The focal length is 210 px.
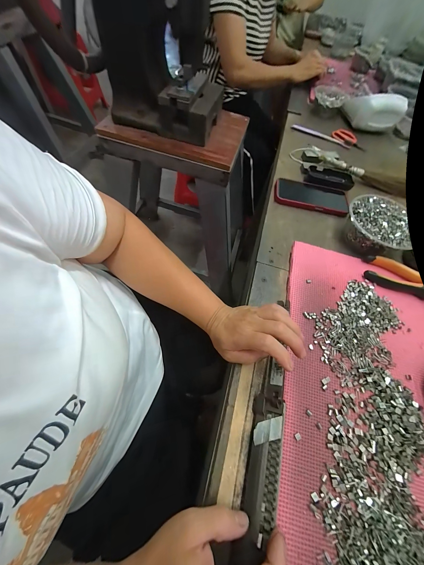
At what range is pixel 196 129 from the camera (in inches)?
22.69

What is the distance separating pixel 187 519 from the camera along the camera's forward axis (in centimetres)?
19.3

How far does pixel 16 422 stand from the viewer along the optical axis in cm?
14.0

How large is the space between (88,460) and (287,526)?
0.688 ft

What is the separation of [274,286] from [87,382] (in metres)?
0.297

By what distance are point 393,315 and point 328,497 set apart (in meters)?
0.271

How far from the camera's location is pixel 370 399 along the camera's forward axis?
28.0 cm

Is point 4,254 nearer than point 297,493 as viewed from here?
Yes

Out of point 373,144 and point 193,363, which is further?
point 373,144

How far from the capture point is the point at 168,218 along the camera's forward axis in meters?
1.301

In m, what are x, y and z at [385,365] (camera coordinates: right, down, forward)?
(0.249, 0.119, 0.303)

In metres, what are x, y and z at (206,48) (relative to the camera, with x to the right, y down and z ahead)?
(-0.018, -0.848, 0.764)

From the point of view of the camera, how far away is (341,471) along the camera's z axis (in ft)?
0.782

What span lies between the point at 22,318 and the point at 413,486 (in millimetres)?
424

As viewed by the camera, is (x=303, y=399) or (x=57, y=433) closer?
(x=57, y=433)

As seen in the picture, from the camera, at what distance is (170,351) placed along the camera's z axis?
1.280 feet

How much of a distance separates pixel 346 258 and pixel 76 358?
439 millimetres

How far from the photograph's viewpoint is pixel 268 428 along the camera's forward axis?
0.812 ft

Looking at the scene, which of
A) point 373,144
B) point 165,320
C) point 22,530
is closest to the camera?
point 22,530

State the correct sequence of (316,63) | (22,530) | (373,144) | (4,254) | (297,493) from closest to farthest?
(4,254)
(22,530)
(297,493)
(373,144)
(316,63)

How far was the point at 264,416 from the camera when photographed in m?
0.256

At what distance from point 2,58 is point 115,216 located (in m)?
1.351

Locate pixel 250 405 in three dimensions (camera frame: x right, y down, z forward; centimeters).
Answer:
(5.0, 16.1, 27.6)
